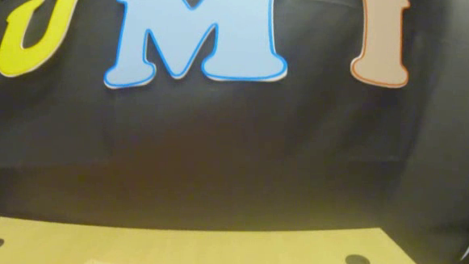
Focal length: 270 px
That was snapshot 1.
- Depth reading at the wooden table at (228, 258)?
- 0.427m.
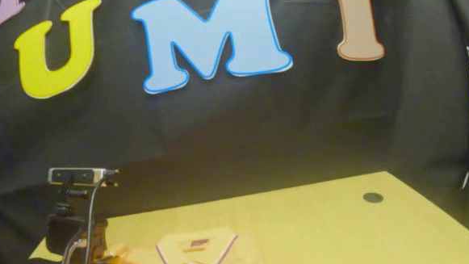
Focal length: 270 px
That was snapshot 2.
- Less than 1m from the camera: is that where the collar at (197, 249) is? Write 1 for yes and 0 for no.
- 1
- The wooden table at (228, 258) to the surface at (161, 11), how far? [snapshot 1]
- 0.558m.
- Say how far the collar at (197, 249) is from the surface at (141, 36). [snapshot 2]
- 0.564m.
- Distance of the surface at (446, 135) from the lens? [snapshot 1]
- 0.468m.
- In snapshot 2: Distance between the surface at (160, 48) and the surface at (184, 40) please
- 0.059m.
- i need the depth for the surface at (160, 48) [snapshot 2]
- 0.568m.
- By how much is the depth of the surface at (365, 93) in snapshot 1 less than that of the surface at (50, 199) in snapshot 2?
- 0.141m.
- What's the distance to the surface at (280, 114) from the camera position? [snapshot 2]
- 0.630m.
